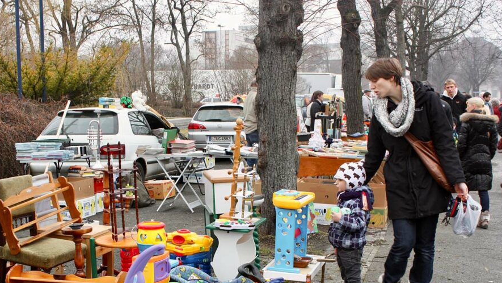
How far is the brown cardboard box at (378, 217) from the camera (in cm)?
880.5
